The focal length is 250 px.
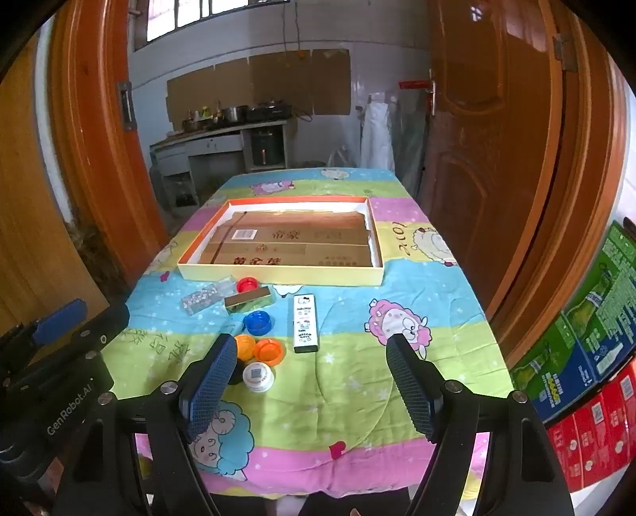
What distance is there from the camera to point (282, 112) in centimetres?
146.8

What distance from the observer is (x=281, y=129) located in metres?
1.628

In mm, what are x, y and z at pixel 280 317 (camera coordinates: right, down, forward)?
(-40, 55, 290)

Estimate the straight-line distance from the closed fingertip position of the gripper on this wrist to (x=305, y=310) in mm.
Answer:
155

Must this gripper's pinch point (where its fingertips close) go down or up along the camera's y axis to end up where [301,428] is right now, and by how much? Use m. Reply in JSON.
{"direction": "down", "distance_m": 0.103}

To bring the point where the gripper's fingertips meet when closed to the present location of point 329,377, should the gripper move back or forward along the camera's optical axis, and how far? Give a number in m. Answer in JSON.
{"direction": "forward", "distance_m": 0.098}

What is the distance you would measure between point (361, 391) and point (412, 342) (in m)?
0.084

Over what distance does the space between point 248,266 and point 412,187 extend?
142.9cm

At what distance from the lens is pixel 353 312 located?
0.949ft

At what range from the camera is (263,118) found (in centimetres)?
149.5

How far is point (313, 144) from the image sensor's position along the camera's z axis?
203.6cm

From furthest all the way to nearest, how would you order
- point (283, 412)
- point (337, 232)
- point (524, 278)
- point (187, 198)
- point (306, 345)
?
point (187, 198), point (524, 278), point (337, 232), point (306, 345), point (283, 412)

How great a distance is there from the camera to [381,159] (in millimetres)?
1426

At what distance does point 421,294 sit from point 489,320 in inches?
20.86

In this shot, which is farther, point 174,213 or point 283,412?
point 174,213

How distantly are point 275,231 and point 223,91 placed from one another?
7.203 ft

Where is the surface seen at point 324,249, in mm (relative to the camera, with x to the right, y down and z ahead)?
(17, -36, 386)

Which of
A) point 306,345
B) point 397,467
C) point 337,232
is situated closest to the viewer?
point 397,467

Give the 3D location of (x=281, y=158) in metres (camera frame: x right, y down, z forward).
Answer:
(-0.250, -0.891, 1.771)

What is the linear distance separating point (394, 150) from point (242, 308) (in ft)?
5.808

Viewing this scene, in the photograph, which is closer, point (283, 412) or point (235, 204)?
point (283, 412)

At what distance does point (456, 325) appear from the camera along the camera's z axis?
0.860 ft

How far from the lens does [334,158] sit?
142.2 cm

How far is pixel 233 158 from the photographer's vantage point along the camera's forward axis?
191.0 cm

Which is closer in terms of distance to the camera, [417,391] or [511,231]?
[417,391]

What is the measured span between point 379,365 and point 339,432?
81 mm

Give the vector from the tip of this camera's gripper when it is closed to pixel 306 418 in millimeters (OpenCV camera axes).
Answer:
(-8, 96, 64)
